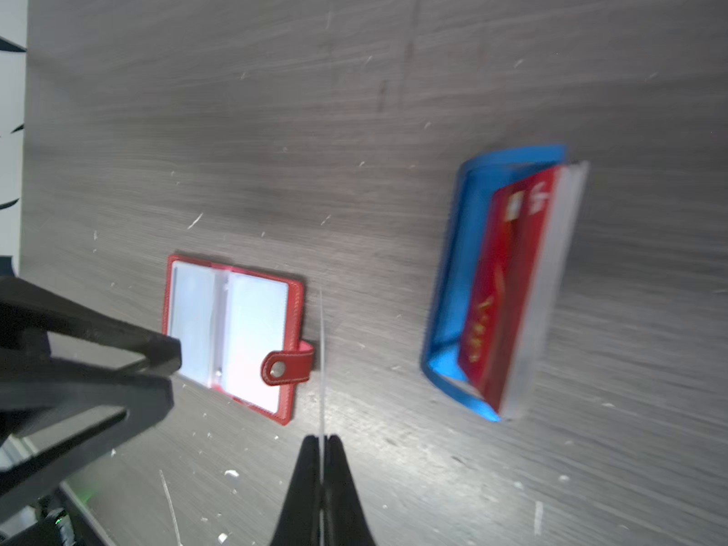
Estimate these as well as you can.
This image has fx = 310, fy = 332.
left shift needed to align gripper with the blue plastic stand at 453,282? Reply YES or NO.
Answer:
NO.
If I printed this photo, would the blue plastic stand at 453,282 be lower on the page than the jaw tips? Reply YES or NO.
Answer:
NO.
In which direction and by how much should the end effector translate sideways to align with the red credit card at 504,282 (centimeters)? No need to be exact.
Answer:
Right by 7 centimeters.
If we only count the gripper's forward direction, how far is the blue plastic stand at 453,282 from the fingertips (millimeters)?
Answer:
About 85 millimeters.
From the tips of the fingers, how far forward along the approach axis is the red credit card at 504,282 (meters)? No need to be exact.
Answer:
About 0.05 meters.
